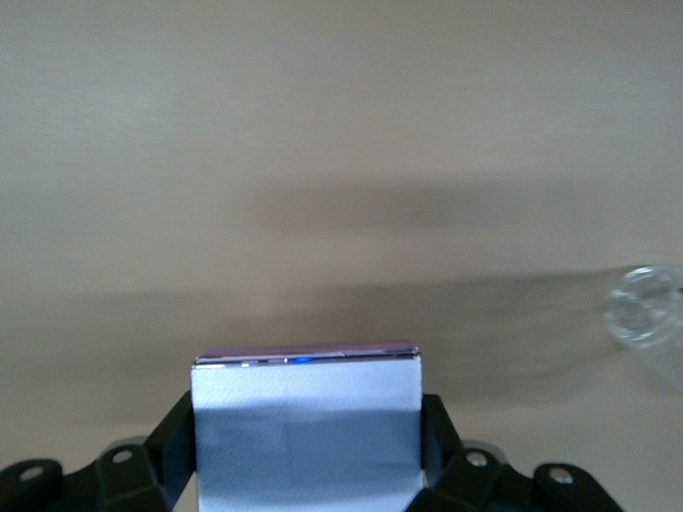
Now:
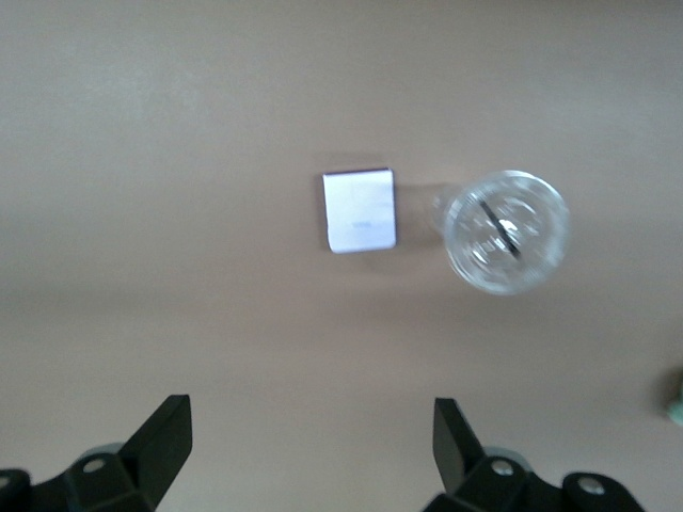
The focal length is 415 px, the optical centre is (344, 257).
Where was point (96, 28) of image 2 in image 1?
[60, 19]
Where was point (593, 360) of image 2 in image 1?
out of view
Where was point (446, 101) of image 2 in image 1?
[659, 139]
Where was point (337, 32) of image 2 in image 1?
[497, 26]
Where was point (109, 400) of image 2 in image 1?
out of view
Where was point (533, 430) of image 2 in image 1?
out of view
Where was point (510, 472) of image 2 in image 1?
on the gripper
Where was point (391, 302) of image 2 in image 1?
[547, 442]
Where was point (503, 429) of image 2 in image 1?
out of view
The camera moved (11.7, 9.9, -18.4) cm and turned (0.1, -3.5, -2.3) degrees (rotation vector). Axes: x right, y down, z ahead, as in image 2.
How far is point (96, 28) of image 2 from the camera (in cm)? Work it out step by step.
Same point in image 1: (60, 19)
Lens distortion: small
Corrected for the turn = (60, 19) rotated by (-0.1, 3.5, 2.3) degrees = (105, 19)
Disparity in x = 105 - 96 = 9 px, too small to triangulate
Estimated depth ≈ 41.1 cm
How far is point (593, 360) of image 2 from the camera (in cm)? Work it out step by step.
Same point in image 1: out of view, so can't triangulate
Estimated depth ≈ 52.5 cm
